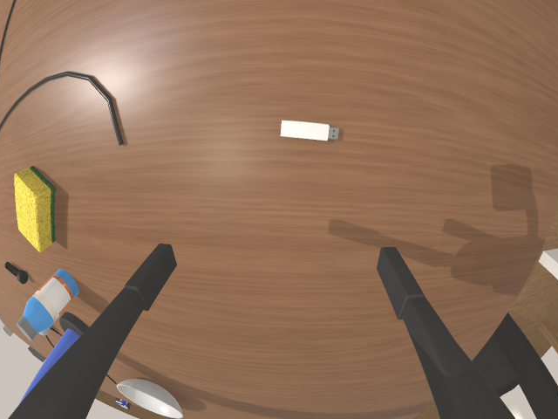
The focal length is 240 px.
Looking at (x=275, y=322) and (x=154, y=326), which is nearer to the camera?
(x=275, y=322)

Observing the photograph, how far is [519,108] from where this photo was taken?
125mm

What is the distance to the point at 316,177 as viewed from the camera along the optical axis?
0.556ft

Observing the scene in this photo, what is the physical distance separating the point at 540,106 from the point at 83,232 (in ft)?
1.627

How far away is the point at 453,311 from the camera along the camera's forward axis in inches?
8.65

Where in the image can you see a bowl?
[148, 400]

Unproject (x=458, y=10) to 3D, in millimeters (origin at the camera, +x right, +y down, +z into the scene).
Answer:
(134, -155, 103)

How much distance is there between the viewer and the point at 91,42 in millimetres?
131

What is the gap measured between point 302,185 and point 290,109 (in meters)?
0.054

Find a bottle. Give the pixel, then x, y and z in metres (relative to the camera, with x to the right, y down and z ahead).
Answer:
[48,303], at (-0.296, 0.116, 0.192)

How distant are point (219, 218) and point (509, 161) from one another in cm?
26.5

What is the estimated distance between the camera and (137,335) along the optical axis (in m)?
0.275

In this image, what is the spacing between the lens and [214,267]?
208mm

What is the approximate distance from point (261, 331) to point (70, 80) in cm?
32.1

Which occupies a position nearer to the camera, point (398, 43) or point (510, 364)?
point (398, 43)

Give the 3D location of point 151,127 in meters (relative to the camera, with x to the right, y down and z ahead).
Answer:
(-0.099, -0.062, 0.161)

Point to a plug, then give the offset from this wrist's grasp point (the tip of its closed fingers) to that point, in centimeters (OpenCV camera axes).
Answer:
(309, 130), offset (2.2, -7.2, 5.1)

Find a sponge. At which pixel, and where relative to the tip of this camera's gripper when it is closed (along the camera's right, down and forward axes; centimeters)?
(35, 207), offset (-25.9, -2.3, 6.6)

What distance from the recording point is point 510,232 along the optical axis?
0.569ft

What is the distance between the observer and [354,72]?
5.42 inches

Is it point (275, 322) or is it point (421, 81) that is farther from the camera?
point (275, 322)
